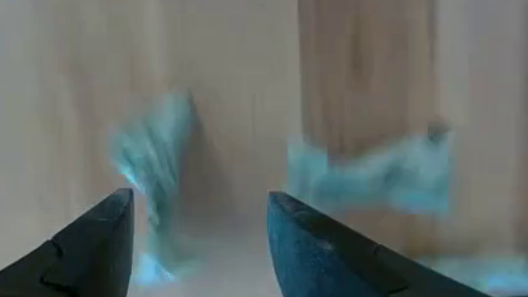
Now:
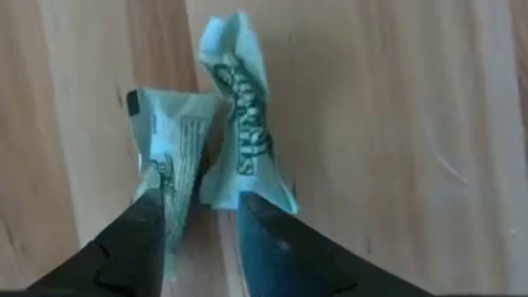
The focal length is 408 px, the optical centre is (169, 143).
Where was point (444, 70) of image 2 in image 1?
out of view
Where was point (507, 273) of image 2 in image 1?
out of view
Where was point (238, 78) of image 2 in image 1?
out of view
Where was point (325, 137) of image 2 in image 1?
out of view
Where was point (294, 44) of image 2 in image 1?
out of view
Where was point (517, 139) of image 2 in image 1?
out of view
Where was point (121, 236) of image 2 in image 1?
on the gripper
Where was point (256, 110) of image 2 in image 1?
out of view
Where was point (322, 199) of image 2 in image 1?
out of view
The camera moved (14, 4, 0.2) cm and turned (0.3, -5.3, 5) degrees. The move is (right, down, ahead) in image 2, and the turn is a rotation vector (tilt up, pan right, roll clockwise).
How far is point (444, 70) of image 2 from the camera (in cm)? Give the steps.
In image 1: out of view, so can't triangulate
Depth ≈ 11.5 cm
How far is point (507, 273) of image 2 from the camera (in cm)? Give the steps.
In image 1: out of view, so can't triangulate
Depth ≈ 11.7 cm
